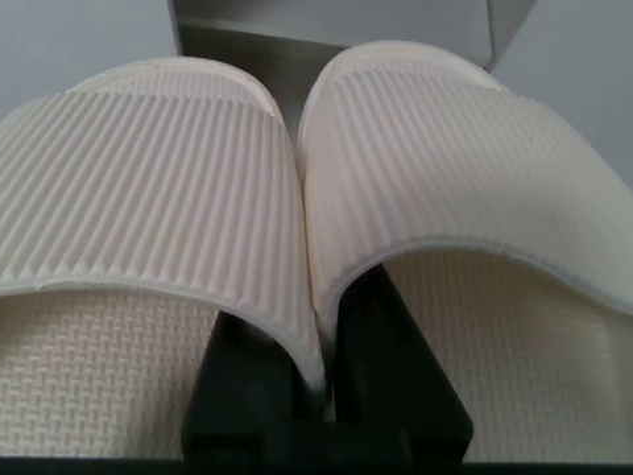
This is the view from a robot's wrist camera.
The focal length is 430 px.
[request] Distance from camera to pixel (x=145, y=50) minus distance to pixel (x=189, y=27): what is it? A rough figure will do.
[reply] -60 millimetres.
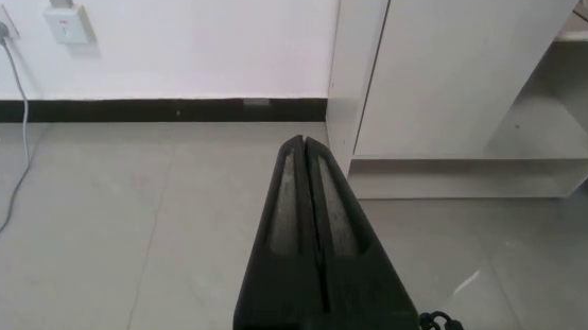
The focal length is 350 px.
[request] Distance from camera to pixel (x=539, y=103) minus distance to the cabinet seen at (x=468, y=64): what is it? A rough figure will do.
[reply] 273 millimetres.
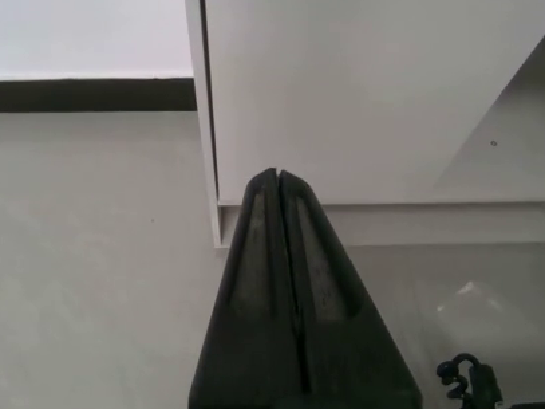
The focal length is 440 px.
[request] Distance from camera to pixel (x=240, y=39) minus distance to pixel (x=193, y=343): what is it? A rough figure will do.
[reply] -263 millimetres.
